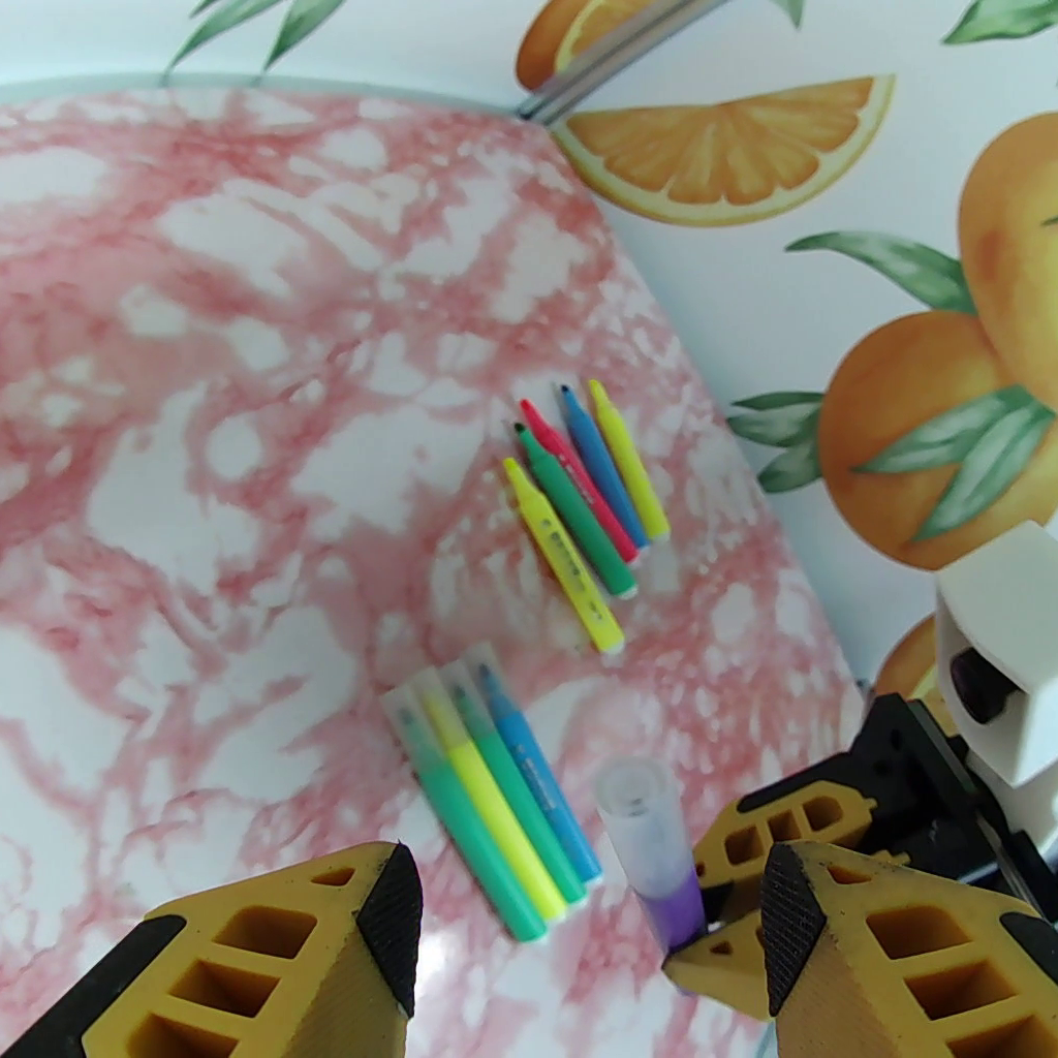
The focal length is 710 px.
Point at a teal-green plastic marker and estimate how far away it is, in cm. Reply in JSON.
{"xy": [442, 787], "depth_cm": 26.9}
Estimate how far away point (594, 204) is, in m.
0.63
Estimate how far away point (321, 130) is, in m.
0.36
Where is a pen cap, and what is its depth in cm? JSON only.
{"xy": [640, 810], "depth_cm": 11.6}
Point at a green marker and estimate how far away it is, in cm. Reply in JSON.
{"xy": [557, 487], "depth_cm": 39.9}
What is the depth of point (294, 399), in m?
0.29
